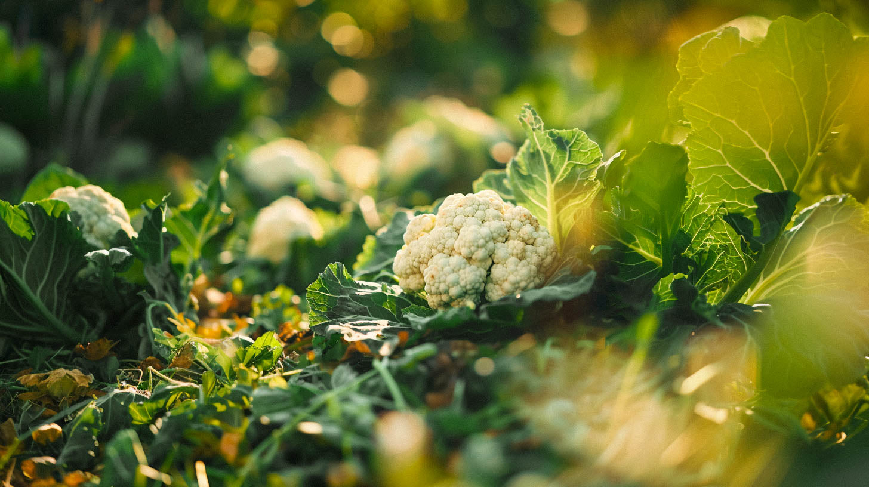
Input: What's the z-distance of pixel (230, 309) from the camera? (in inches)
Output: roughly 34.2 inches
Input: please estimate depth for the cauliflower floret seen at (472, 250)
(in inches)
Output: roughly 25.1 inches
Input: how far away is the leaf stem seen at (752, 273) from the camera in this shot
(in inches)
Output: roughly 24.8 inches
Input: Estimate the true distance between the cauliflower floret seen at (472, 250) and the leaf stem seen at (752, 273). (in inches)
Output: roughly 10.2 inches
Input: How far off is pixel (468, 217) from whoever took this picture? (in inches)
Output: roughly 26.0 inches
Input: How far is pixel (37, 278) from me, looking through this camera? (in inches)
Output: roughly 27.6 inches
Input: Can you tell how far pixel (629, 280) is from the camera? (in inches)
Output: roughly 24.4 inches
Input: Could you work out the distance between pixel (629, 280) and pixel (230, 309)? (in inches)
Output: roughly 19.9 inches
